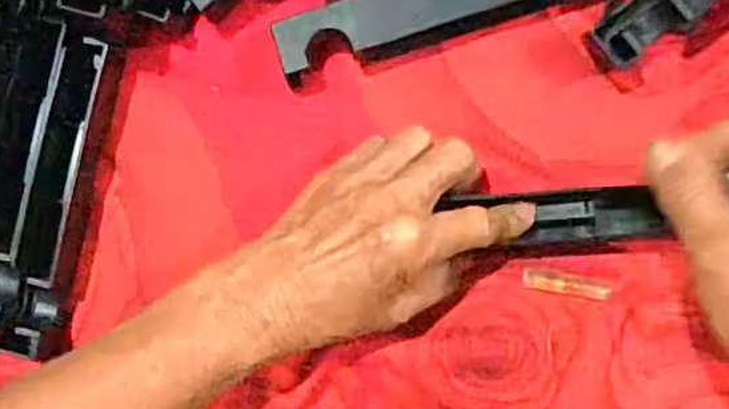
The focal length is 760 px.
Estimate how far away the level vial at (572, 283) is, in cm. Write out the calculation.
Endpoints: (522, 277), (612, 293)
True span ~ 4.4 cm
Span in the image = sqrt((612 - 522)**2 + (293 - 277)**2) = 91 px
Depth = focal length * true span / span in the image = 760 * 4.4 / 91 = 36.7 cm
